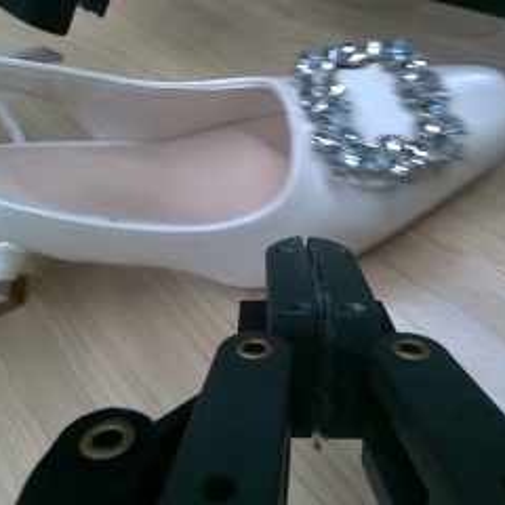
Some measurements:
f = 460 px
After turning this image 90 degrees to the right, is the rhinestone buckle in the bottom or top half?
bottom
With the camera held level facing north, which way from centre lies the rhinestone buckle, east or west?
east
